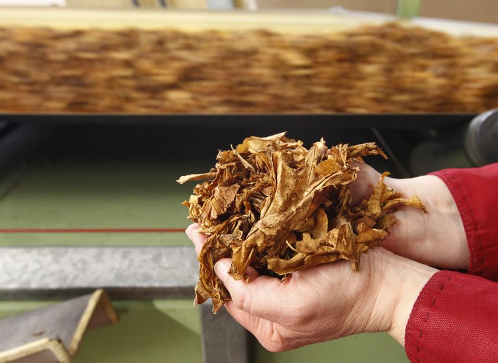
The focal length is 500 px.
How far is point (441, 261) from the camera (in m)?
0.507
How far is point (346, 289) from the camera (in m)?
0.412
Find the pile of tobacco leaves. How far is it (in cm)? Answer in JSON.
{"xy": [286, 209], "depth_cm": 39.4}
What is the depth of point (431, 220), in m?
0.498
